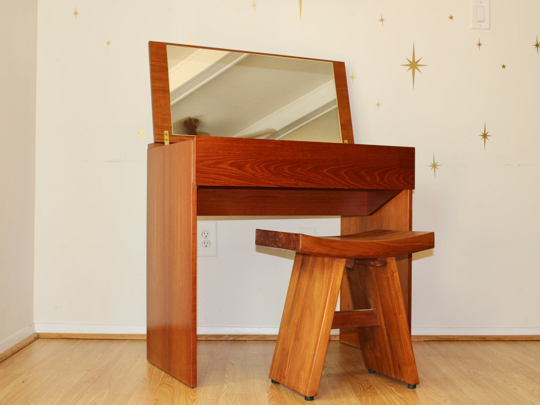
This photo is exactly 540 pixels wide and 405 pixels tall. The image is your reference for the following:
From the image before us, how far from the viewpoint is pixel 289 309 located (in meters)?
1.18

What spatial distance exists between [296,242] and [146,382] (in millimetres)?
569

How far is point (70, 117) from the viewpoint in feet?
5.14

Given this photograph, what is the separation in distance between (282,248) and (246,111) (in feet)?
1.90

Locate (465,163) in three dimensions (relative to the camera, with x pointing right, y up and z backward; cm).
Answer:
(72, 14, -166)

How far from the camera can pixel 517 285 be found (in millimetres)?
1664

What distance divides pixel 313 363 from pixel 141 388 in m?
0.44

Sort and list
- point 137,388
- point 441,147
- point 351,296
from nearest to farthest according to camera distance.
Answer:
point 137,388
point 351,296
point 441,147

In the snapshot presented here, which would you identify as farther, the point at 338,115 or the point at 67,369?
the point at 338,115

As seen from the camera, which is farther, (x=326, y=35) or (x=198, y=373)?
(x=326, y=35)

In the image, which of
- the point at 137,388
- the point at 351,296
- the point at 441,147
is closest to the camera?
the point at 137,388

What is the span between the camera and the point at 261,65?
1.53 m

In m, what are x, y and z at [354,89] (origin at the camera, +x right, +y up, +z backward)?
(0.31, 0.41, -1.64)

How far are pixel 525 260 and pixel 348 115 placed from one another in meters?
0.85

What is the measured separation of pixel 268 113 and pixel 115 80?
1.83ft

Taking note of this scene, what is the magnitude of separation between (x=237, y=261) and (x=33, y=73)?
3.14ft

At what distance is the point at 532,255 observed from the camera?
167 centimetres

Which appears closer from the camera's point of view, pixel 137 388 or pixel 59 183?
pixel 137 388

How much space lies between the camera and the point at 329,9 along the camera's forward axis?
1631 millimetres

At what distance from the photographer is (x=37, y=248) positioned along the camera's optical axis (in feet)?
5.13

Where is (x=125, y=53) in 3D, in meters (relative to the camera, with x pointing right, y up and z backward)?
(-0.51, 0.52, -1.57)

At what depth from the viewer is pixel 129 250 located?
158 cm

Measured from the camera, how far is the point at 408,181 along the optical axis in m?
1.36
